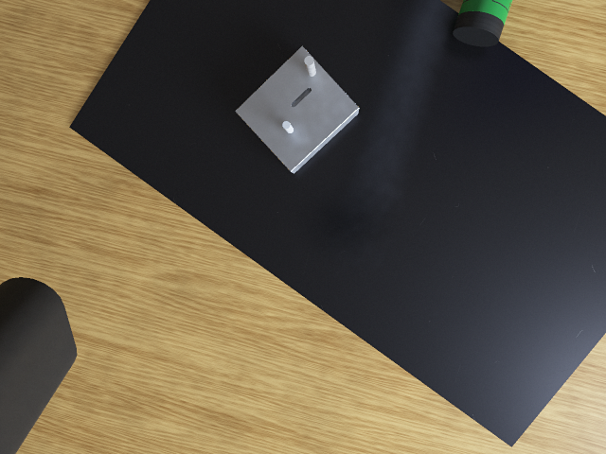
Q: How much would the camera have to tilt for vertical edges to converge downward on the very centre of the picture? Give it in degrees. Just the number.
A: 6
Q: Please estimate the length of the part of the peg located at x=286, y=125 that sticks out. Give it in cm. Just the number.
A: 3
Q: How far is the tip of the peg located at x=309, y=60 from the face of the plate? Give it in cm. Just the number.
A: 4
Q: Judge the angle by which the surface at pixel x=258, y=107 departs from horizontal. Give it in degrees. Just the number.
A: 0
